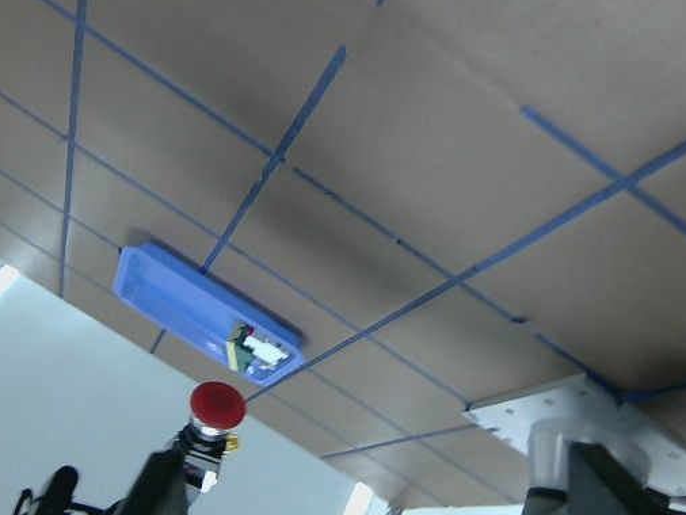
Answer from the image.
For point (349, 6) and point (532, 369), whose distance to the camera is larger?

point (532, 369)

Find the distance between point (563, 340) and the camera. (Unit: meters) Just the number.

0.708

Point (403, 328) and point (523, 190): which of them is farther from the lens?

point (403, 328)

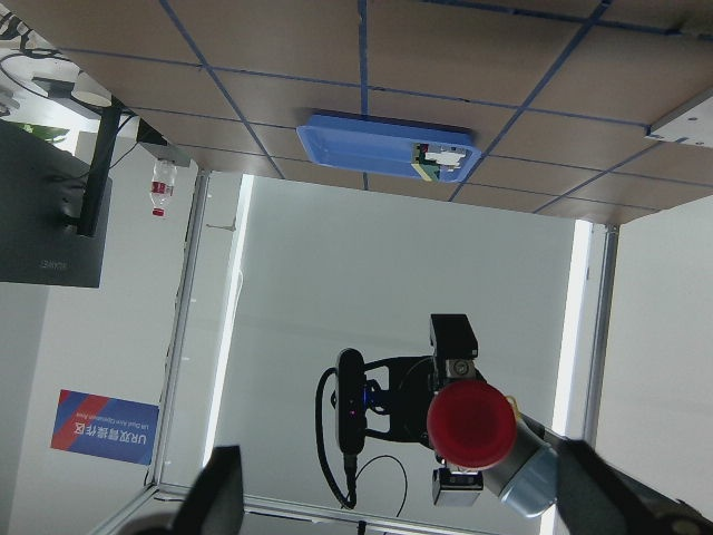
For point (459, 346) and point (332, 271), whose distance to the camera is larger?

point (332, 271)

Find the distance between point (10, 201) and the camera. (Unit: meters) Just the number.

1.028

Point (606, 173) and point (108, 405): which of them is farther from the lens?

point (108, 405)

